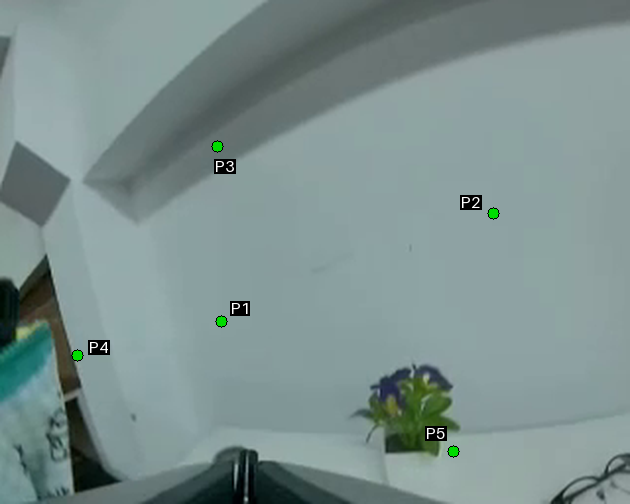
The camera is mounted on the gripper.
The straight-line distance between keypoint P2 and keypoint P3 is 60 cm.
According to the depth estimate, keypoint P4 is 82 cm from the camera.
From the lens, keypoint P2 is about 48 cm away.
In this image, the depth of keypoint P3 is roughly 70 cm.
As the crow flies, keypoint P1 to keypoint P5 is 60 cm.
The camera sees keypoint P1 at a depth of 74 cm.
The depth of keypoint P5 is 36 cm.
